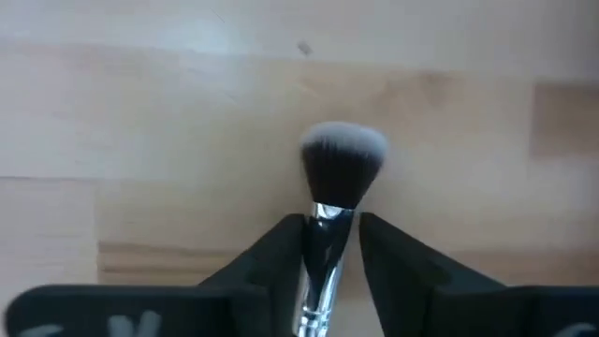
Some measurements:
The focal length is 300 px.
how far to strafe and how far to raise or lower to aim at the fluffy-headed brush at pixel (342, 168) 0.2 cm to the right / 2.3 cm up
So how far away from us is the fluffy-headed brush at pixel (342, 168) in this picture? 9.3 cm
